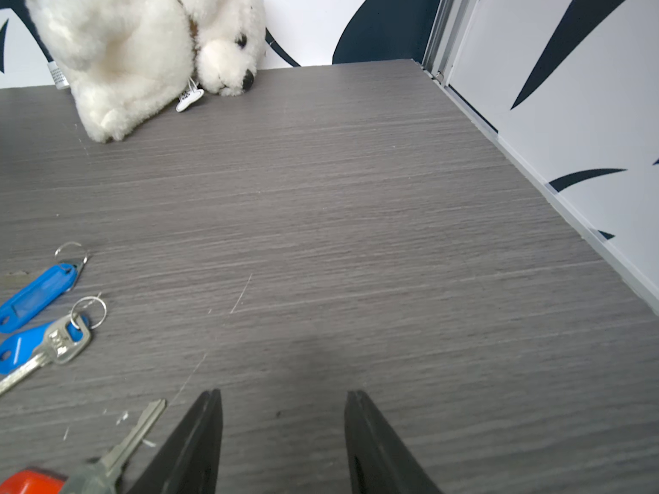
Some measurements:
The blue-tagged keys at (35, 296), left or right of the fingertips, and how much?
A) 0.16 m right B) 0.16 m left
B
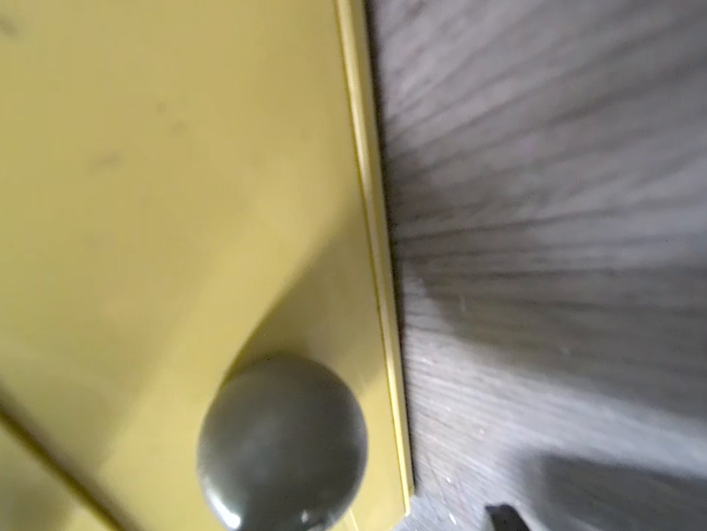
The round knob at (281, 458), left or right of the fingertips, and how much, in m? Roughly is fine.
0.02 m left
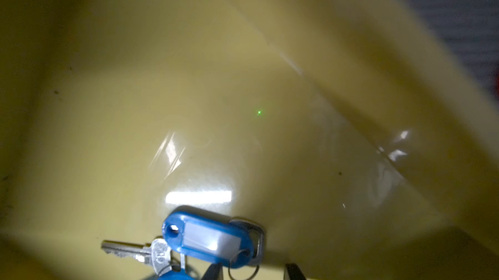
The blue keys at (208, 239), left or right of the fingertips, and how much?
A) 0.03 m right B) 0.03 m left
B
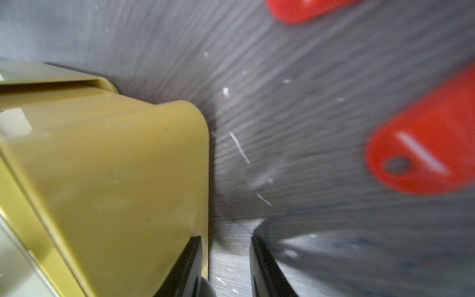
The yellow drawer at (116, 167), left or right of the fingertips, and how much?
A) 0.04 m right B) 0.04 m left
B
